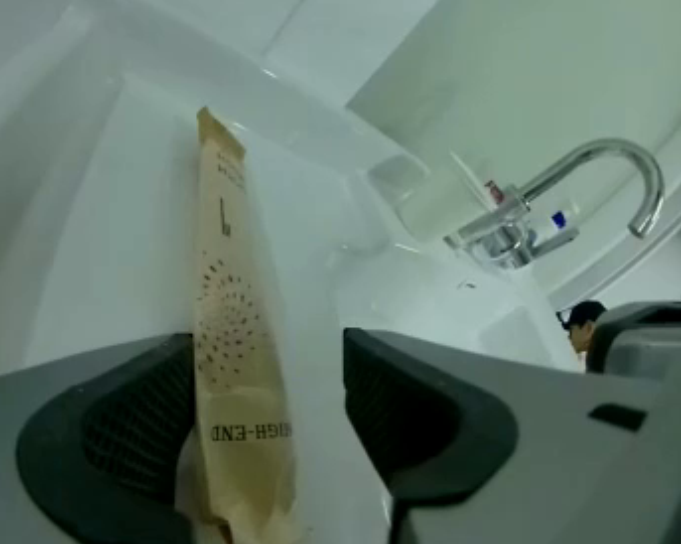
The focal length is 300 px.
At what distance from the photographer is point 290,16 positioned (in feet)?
0.570

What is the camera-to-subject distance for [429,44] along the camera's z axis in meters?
0.365

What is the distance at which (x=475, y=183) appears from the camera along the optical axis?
0.264 metres

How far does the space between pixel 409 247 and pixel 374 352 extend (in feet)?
0.720

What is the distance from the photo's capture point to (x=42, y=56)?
0.248 ft

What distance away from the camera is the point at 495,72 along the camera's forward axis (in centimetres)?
44.1

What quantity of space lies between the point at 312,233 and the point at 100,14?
211 millimetres

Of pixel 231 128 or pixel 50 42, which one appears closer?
pixel 50 42

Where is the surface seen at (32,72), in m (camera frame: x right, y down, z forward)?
(-0.139, -0.085, 0.071)

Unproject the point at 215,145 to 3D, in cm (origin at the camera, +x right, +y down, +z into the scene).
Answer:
(-6.1, -6.2, 13.0)

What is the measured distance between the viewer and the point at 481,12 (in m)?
0.341

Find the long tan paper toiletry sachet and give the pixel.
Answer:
[227,332]

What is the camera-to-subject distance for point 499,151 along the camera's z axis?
622 mm

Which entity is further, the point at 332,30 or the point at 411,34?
the point at 411,34

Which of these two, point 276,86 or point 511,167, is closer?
point 276,86

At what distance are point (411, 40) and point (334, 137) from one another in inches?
9.92

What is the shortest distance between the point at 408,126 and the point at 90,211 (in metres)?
0.505

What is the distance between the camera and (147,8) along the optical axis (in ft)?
0.386
